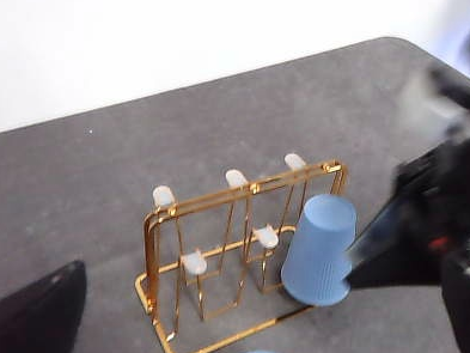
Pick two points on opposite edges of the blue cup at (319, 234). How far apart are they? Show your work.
True size ≈ 12.9 cm
Edges: (313, 304), (323, 194)
Size in pixels = sqrt((323 - 313)^2 + (304 - 194)^2) = 110 px
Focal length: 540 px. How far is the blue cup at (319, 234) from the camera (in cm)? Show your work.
Depth = focal length * true size / size in pixels = 540 * 12.9 / 110 = 63.3 cm
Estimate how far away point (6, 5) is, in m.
0.731
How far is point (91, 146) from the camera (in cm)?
83.7
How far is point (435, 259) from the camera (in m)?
0.385
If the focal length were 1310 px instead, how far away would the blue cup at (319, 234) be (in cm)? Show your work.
Depth = focal length * true size / size in pixels = 1310 * 12.9 / 110 = 153.6 cm
